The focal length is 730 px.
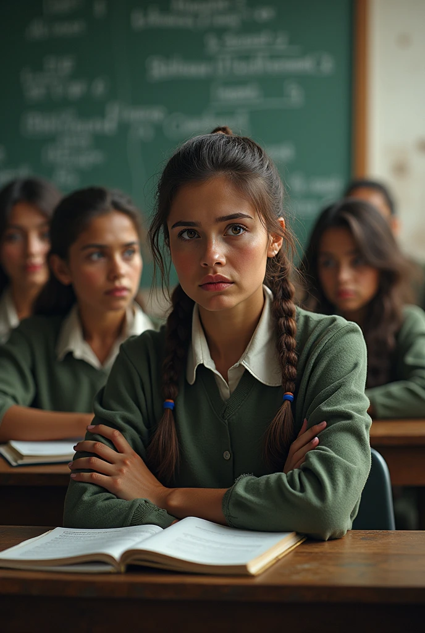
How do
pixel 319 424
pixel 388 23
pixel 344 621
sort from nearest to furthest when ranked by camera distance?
pixel 344 621 → pixel 319 424 → pixel 388 23

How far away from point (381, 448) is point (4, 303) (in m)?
1.91

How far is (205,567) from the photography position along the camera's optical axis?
3.38ft

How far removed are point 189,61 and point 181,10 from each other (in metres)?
0.30

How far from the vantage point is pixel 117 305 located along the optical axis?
234 centimetres

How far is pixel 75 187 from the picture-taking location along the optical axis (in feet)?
15.1

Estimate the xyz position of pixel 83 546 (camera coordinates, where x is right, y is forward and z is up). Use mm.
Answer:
(-204, 1149, -361)

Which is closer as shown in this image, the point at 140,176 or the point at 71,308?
the point at 71,308

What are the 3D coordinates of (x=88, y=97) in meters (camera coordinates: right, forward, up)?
(-0.78, 4.57, 1.37)

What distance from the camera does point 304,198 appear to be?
4320 mm

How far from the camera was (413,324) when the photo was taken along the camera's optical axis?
264 centimetres

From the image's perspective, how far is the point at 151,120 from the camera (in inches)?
177

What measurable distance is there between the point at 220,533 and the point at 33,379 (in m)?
1.28

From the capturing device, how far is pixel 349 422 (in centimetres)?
129

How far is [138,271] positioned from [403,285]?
1.02 meters

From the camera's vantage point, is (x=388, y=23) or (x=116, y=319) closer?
(x=116, y=319)

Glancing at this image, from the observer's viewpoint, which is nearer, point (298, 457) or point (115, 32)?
point (298, 457)

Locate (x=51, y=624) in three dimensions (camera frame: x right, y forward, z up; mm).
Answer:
(-237, 1075, -452)

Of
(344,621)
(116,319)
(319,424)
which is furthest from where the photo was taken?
(116,319)

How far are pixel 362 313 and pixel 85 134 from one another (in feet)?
8.37

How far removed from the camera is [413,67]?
4129 mm

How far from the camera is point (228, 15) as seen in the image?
14.2 ft

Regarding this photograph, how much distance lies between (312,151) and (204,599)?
3.59 metres
